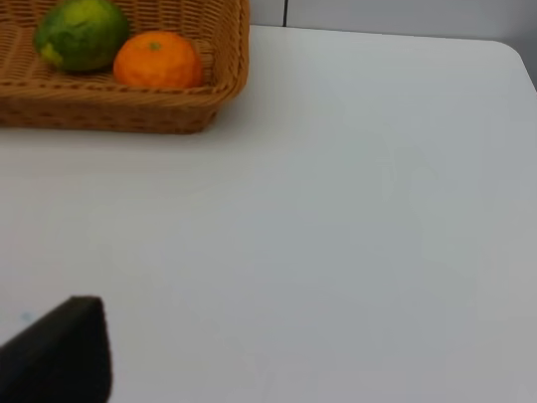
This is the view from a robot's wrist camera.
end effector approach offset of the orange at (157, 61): 16.1 in
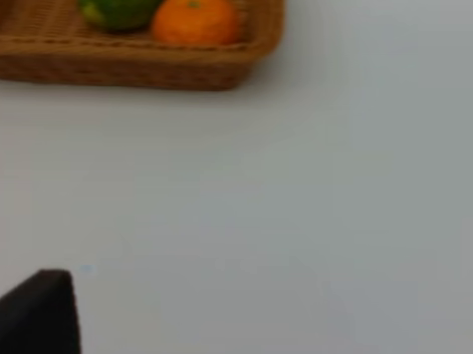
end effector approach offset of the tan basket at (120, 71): 15.9 in
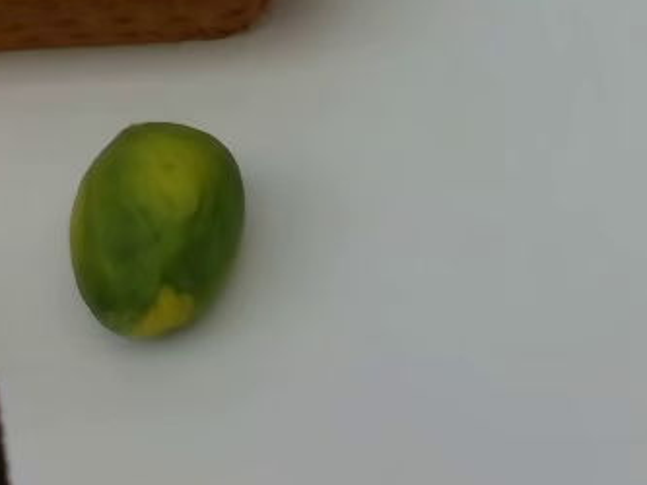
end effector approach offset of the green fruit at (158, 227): 10.4 in
